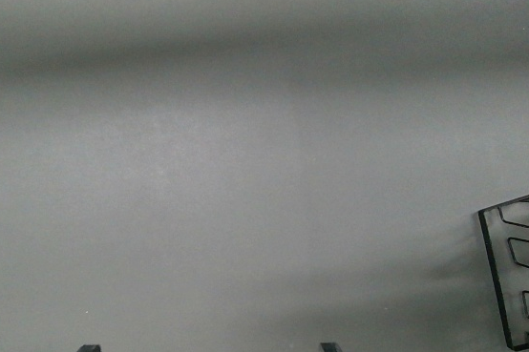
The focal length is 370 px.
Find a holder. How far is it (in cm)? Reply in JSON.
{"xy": [495, 281], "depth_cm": 56.3}
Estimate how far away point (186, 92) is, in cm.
55.4
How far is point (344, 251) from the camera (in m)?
0.567
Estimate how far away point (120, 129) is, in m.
0.561
